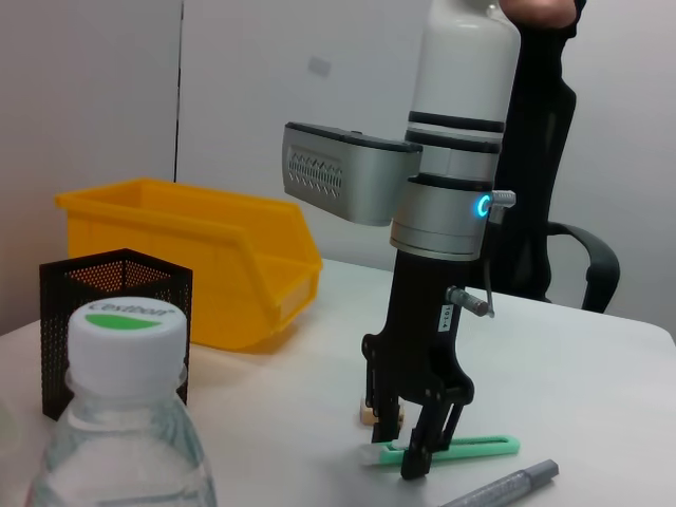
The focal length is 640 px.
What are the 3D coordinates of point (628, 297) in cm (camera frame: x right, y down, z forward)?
(116.4, 16.1, 253.6)

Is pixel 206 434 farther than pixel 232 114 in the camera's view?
No

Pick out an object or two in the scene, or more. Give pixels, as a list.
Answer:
- pen holder [63, 343]

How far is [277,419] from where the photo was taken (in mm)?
477

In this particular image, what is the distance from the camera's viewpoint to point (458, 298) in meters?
0.373

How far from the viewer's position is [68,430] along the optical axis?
7.12 inches

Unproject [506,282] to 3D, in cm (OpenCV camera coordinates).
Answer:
(47.9, 7.2, 175.9)

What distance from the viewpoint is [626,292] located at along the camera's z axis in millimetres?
2531

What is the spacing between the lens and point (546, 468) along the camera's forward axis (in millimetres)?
432

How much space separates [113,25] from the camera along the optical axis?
73.4cm

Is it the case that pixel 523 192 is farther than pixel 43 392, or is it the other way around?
pixel 523 192

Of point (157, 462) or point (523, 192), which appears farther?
point (523, 192)

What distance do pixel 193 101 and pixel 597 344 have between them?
0.608m

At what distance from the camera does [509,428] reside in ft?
1.655

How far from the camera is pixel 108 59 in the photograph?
73.4 centimetres

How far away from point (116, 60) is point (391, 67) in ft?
1.116

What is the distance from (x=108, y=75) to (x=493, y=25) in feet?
1.731

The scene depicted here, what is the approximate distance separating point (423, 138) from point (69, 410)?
242 mm
